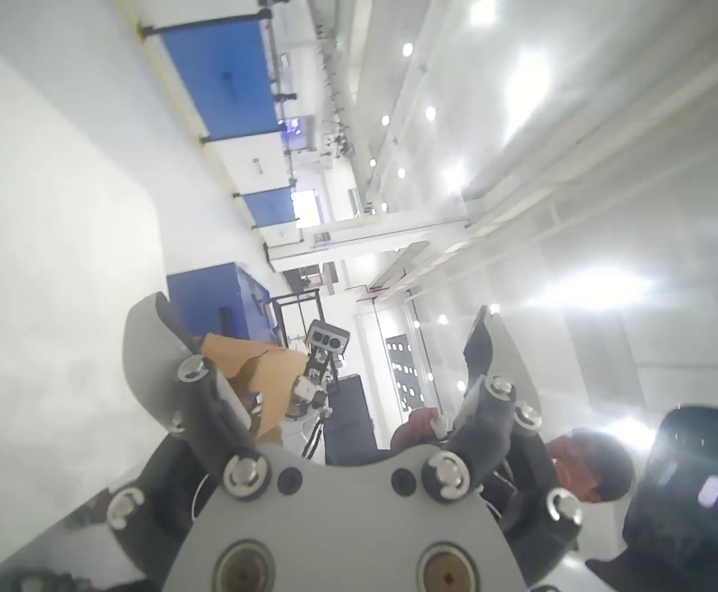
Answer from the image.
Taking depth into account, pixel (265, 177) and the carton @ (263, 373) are 16 feet apart.
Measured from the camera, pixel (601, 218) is 15 feet away.
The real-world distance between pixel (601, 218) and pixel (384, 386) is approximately 21 feet.
